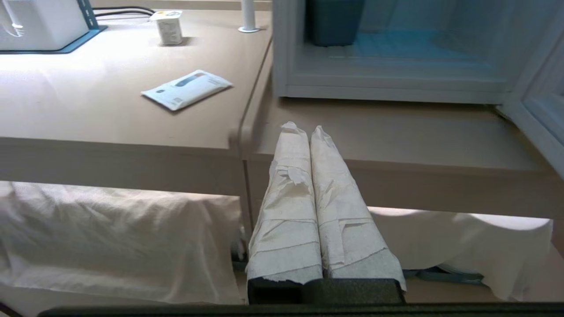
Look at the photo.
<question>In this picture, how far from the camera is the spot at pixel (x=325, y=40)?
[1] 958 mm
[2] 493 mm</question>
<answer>2</answer>
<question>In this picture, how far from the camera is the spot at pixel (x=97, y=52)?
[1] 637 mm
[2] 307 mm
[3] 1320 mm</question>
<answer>1</answer>
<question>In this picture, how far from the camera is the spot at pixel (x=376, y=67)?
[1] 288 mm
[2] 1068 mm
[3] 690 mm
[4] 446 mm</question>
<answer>4</answer>
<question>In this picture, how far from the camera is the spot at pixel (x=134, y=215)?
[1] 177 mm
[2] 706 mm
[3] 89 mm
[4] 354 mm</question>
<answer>2</answer>
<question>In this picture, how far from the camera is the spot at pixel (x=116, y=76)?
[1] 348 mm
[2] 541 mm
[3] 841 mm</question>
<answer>2</answer>
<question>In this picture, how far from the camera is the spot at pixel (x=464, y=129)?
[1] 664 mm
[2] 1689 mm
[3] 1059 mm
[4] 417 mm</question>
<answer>4</answer>
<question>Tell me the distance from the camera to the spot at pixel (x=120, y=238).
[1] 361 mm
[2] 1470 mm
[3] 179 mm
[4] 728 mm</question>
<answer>4</answer>
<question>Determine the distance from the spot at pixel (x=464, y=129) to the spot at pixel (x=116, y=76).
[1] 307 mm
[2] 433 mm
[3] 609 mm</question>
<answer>3</answer>
